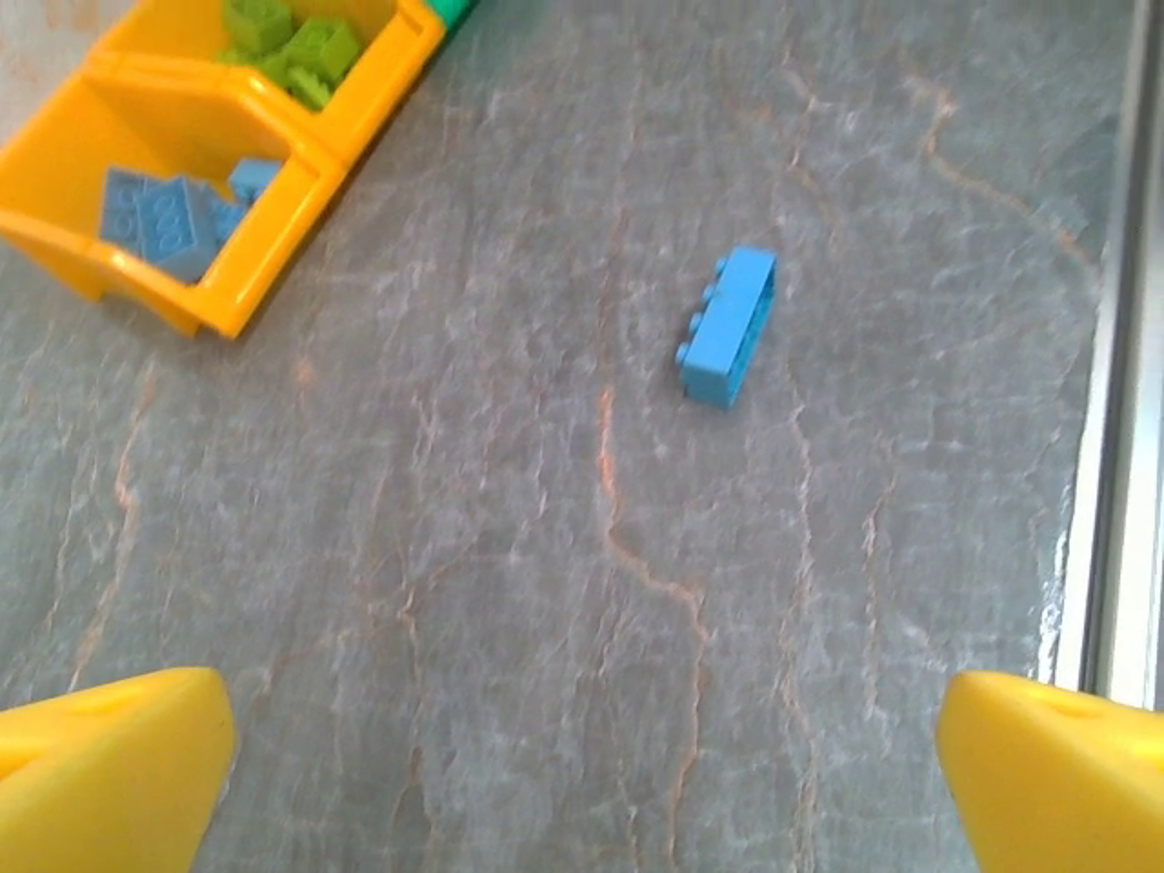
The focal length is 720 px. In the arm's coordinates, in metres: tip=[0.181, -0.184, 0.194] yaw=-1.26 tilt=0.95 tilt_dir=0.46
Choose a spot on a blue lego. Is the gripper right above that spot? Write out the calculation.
Blue lego: at (713, 362)
Where the gripper would land: (694, 771)
Gap right in the picture ≈ 0.022 m
Gap up in the picture ≈ 0.151 m
Picture right, in the arm's axes = (cos(yaw), sin(yaw)) = (cos(-1.26), sin(-1.26)) = (0.306, -0.952)
Picture up, in the arm's axes = (-sin(yaw), cos(yaw)) = (0.952, 0.306)
Move = gap right × picture right + gap up × picture up = 0.022 × (0.306, -0.952) + 0.151 × (0.952, 0.306) = (0.150, 0.025) m
New position = tip + move = (0.181, -0.184) + (0.150, 0.025) = (0.331, -0.159) m
Length of the move = √(0.150² + 0.025²) = 0.152 m
Lined up (within 0.02 m)? 0.152 ≥ 0.02, so no
